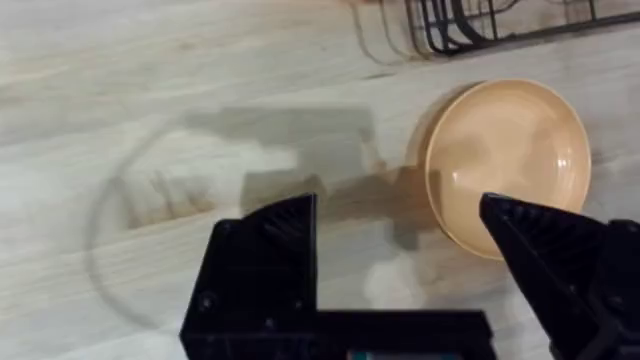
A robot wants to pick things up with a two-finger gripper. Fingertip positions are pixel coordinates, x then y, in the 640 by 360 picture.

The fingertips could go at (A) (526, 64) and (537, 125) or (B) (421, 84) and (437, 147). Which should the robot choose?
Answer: A

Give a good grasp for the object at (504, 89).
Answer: [[492, 71], [498, 106]]

